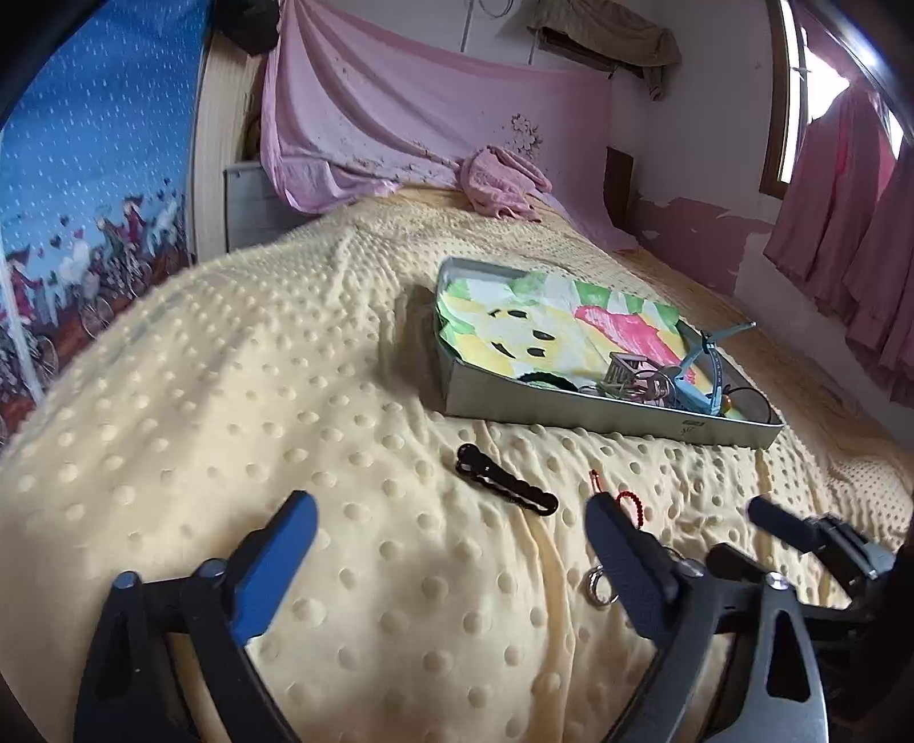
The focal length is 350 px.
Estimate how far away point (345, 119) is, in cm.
104.4
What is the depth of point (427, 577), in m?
0.123
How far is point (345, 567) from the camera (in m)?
0.114
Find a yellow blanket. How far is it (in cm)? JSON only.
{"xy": [229, 400], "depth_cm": 14.7}
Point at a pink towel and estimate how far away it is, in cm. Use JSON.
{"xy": [503, 183], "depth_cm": 107.1}
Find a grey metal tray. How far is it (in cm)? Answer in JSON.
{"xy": [572, 409], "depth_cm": 20.4}
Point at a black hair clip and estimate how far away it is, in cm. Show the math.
Pixel: (506, 487)
Edges: (456, 453), (552, 514)
Size in the image = √((552 − 456)² + (514 − 453)²) = 114 px
True size ≈ 5.5 cm
Depth = focal length × true size ÷ size in the image = 350 × 5.5 ÷ 114 = 16.9 cm
